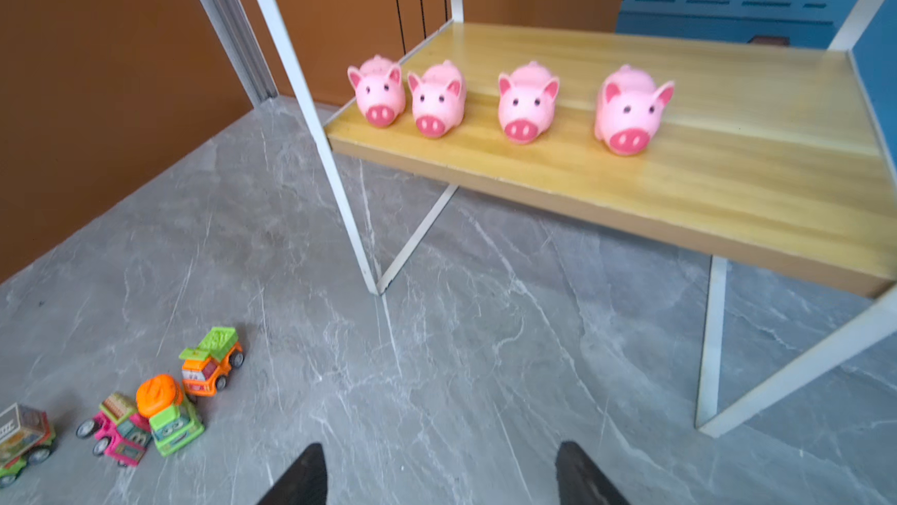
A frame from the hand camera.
depth at the orange-and-green dump truck at [214, 357]: 29.0 cm
physical length of the pink truck at [121, 428]: 4.7 cm
the end pig at [633, 102] - width: 3.2 cm
closest between the end pig at [633, 102] and the pink truck at [121, 428]: The end pig
